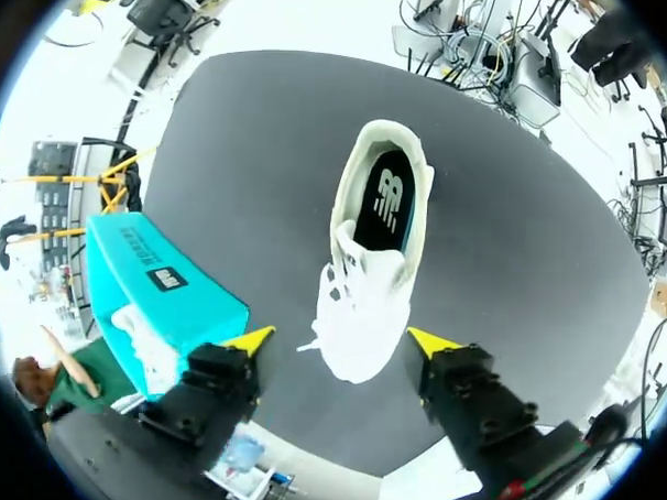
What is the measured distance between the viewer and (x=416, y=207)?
7.42 inches

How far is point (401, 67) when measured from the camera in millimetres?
788

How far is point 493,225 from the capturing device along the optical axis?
23.2 cm

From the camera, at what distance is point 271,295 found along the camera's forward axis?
32.6cm

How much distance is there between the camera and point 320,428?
1.115ft

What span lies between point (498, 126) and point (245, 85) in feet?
1.288

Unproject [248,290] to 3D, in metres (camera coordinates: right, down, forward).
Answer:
(-0.131, 0.062, 0.337)

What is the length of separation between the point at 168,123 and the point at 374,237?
0.513m

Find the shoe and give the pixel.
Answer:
(370, 265)

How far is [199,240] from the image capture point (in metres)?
0.357

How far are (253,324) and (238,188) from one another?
0.212 metres

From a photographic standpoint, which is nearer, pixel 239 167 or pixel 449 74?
pixel 239 167

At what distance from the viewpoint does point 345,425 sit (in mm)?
324

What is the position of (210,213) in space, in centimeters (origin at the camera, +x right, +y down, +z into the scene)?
(-20.3, -6.1, 34.3)

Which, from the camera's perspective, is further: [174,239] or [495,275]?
[174,239]

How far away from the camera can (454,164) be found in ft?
0.779

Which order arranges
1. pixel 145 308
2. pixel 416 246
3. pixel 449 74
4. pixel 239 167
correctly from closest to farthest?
pixel 416 246, pixel 145 308, pixel 239 167, pixel 449 74

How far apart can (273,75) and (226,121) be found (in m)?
0.111
